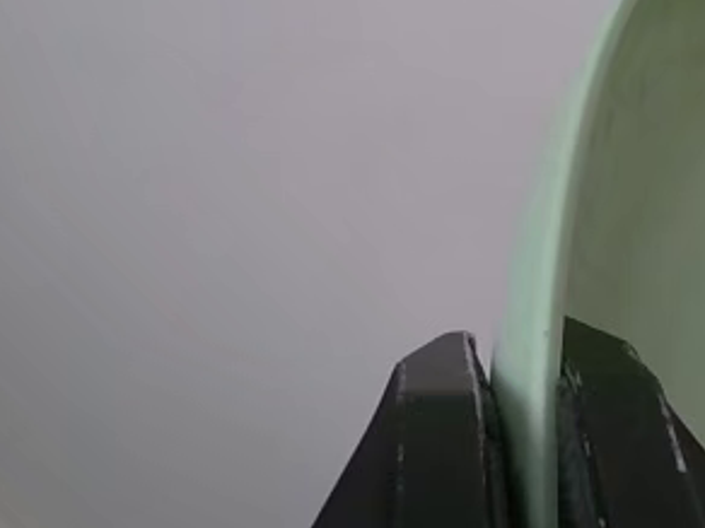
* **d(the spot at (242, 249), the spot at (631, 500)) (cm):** 82.2
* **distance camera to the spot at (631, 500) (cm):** 6.6
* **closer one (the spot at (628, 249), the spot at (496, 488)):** spot at (496, 488)
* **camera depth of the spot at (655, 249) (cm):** 12.8
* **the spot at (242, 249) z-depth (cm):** 87.9
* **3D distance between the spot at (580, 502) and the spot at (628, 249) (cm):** 6.2
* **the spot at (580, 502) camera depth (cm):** 6.8
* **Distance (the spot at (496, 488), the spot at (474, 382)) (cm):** 1.1
